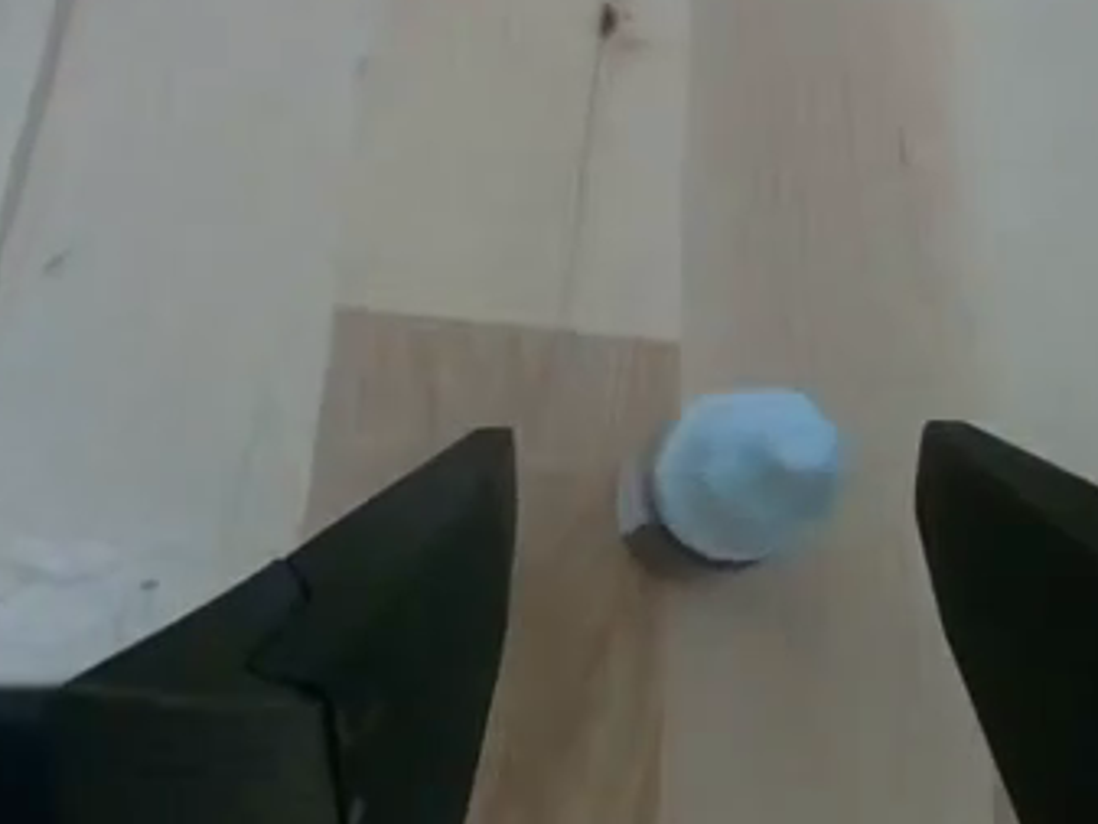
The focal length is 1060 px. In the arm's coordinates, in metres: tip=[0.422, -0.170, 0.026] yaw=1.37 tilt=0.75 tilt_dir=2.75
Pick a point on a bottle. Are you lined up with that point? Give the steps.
Bottle: pixel (734, 473)
Spot straight below the gripper: (689, 507)
Error right in the picture ≈ 0.005 m
Error up in the picture ≈ 0.003 m
Picture right, in the arm's axes = (cos(yaw), sin(yaw)) = (cos(1.37), sin(1.37)) = (0.199, 0.980)
Picture up, in the arm's axes = (-sin(yaw), cos(yaw)) = (-0.980, 0.199)
Move = error right * picture right + error up * picture up = 0.005 * (0.199, 0.980) + 0.003 * (-0.980, 0.199) = (-0.002, 0.005) m
New position = tip + move = (0.422, -0.170) + (-0.002, 0.005) = (0.420, -0.165) m
Distance to move = sqrt((-0.002)^2 + 0.005^2) = 0.005 m
Lined up (within 0.02 m)? 0.005 < 0.02, so yes
